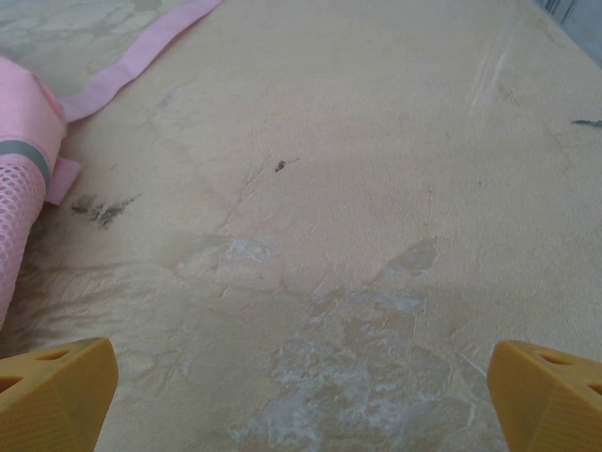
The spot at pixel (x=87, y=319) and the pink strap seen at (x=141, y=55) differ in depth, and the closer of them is the spot at pixel (x=87, y=319).
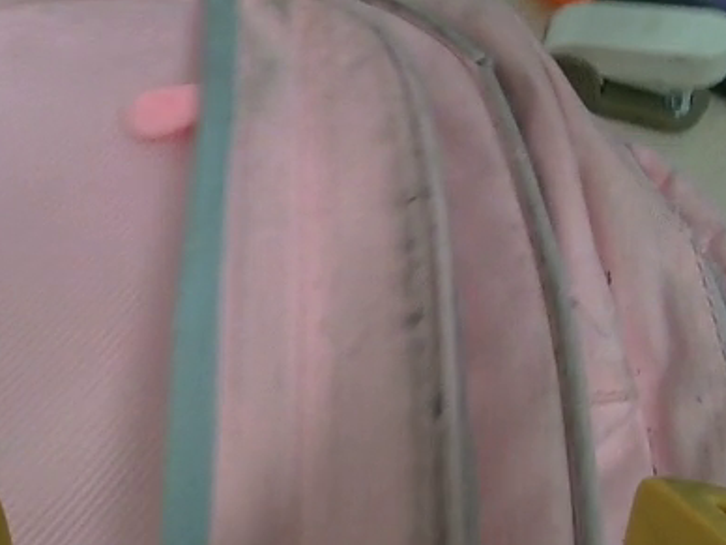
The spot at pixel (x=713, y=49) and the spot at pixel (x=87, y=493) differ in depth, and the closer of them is the spot at pixel (x=87, y=493).
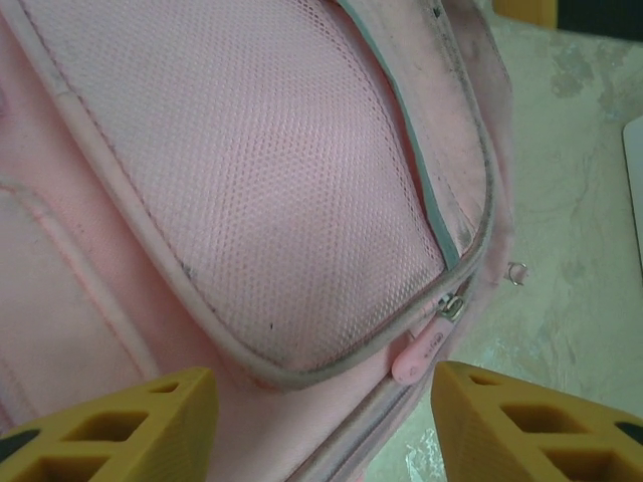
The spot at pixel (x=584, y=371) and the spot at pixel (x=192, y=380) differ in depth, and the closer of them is the spot at pixel (x=192, y=380).
